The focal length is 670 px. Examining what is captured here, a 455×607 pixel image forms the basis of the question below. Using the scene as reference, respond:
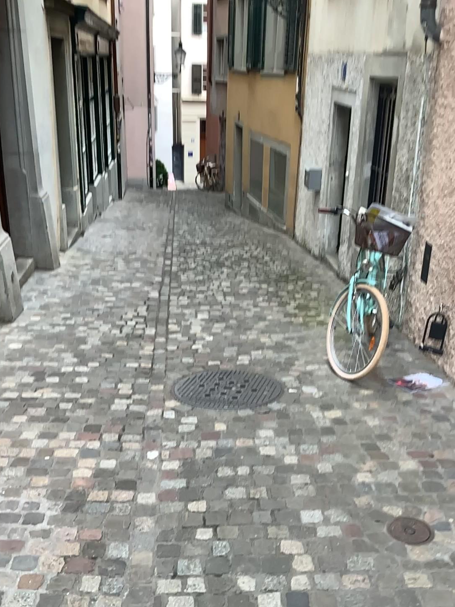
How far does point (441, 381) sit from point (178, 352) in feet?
5.87

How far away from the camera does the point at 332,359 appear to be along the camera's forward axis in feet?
14.5

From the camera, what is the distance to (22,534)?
8.53 ft

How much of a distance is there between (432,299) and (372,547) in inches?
96.1

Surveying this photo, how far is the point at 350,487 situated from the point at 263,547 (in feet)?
2.02

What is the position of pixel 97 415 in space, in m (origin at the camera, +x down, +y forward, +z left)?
(0.62, 3.71, 0.72)

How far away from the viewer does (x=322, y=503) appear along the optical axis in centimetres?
290

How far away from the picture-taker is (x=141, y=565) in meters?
2.46

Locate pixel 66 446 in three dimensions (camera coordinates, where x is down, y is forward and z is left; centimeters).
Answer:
(72, 334, 81)

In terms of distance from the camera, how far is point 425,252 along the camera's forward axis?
15.7ft

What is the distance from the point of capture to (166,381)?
14.0 feet

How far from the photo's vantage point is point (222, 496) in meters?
2.95

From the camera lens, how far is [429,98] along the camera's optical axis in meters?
4.90

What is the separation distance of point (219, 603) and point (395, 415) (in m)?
1.80

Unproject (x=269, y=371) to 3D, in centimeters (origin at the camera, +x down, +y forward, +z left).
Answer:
(45, 442, -28)

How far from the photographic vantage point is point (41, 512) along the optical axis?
2.76 meters
